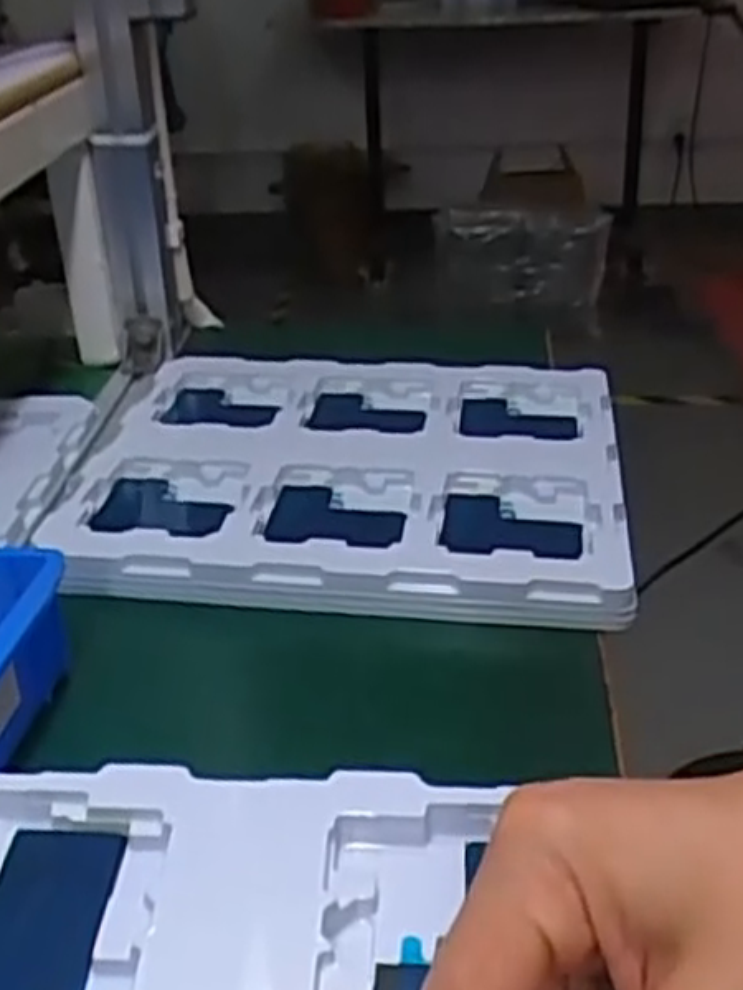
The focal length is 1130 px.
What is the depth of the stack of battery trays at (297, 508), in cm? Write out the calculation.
Edges: (30, 535), (634, 570)
Real size ≈ 37.4 cm
Size in the image = √((634 − 30)² + (570 − 535)²) = 605 px
Depth = focal length × real size ÷ size in the image = 1130 × 37.4 ÷ 605 = 69.9 cm
